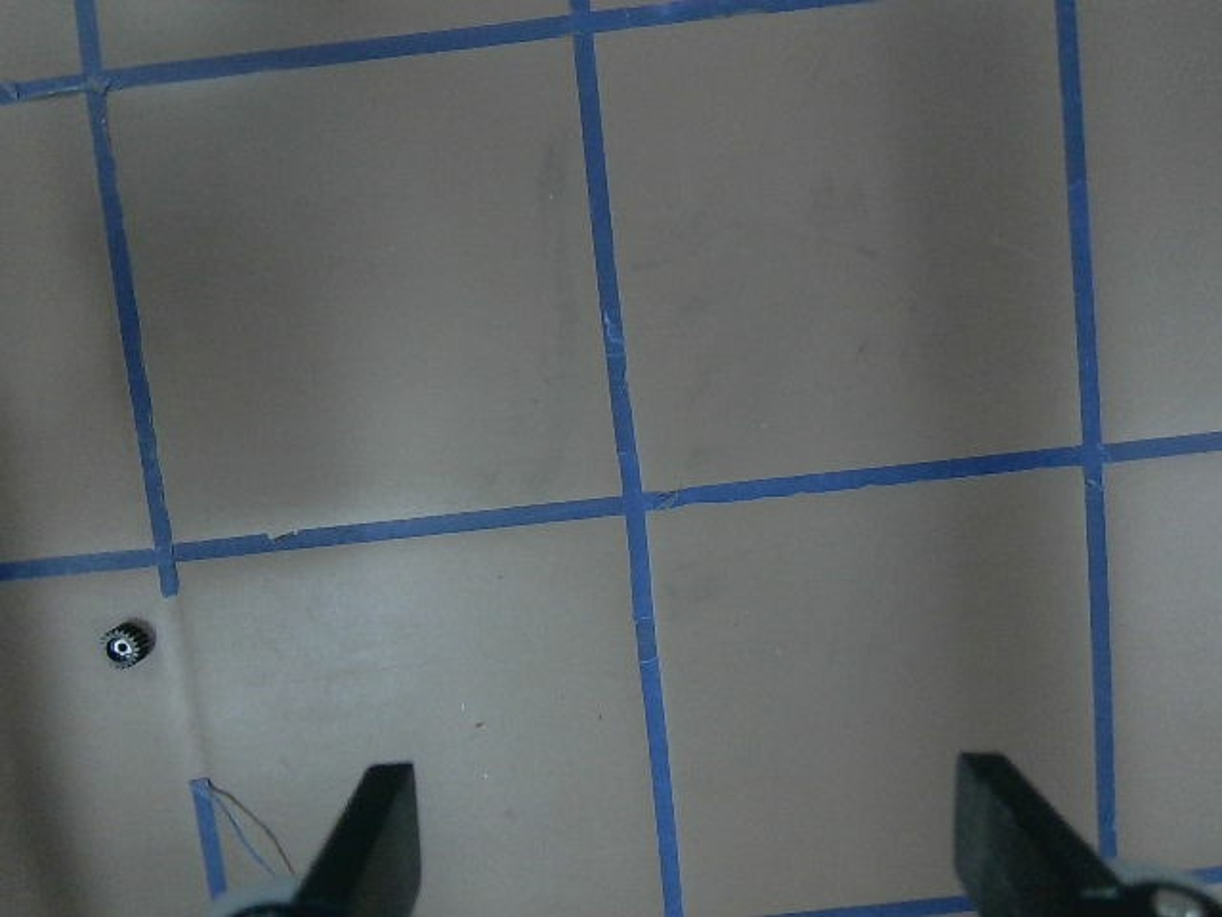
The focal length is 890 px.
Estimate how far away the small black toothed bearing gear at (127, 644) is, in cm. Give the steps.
Actual size: about 2.4 cm
Endpoints: (108, 654), (152, 632)
Size in the image = sqrt((152 - 108)^2 + (654 - 632)^2) = 49 px
Depth = focal length * actual size / size in the image = 890 * 2.4 / 49 = 43.6 cm
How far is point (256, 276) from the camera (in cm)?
44.6
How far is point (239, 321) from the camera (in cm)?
44.9
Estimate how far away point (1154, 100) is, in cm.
43.5
